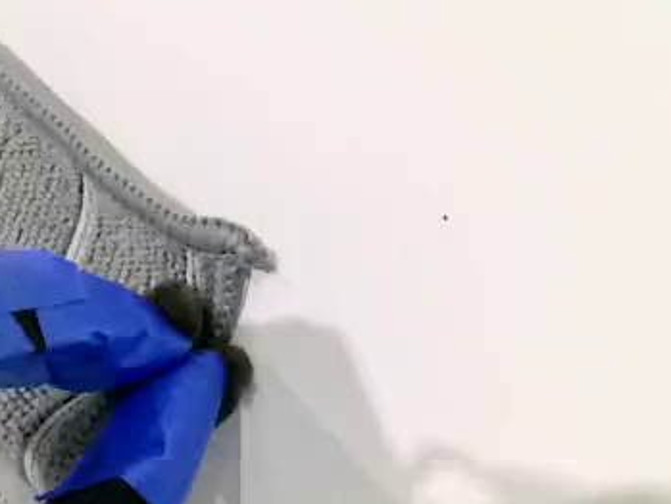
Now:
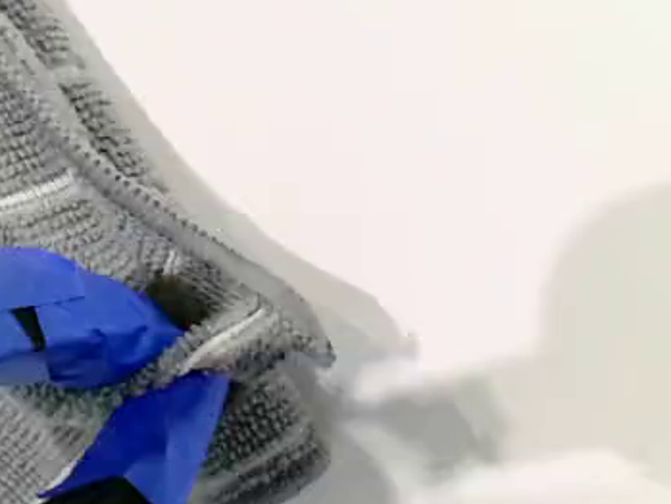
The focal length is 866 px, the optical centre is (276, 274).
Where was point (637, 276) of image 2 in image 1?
out of view
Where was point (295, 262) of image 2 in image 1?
out of view
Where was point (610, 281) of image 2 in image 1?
out of view
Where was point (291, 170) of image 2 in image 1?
out of view
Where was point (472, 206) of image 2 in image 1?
out of view
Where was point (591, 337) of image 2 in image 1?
out of view
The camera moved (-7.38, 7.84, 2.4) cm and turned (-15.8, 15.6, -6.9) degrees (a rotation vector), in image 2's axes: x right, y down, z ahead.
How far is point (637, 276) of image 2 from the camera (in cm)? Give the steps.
Match in image 1: out of view, so can't triangulate
Depth by eye: about 14.2 cm
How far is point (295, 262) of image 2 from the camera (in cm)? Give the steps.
Match in image 1: out of view, so can't triangulate
Depth by eye: about 15.9 cm
